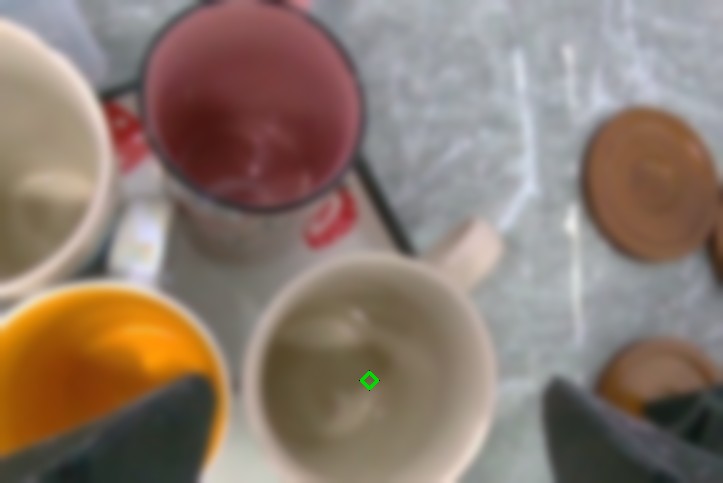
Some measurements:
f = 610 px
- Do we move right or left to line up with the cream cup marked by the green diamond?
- left
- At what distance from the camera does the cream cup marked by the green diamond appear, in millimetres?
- approx. 340 mm
